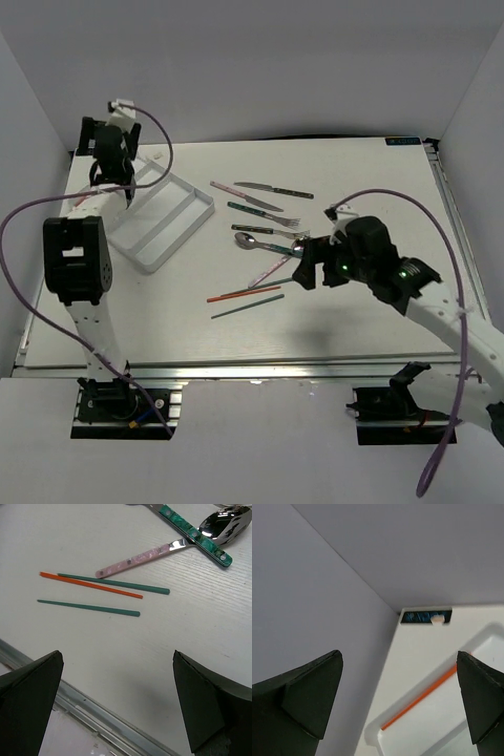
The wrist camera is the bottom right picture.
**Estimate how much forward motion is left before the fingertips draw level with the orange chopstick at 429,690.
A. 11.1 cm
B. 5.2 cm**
B.

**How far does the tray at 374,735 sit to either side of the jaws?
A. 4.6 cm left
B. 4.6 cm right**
A.

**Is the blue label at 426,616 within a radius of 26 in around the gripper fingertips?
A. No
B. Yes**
B.

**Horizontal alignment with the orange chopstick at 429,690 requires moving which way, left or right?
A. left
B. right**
B.

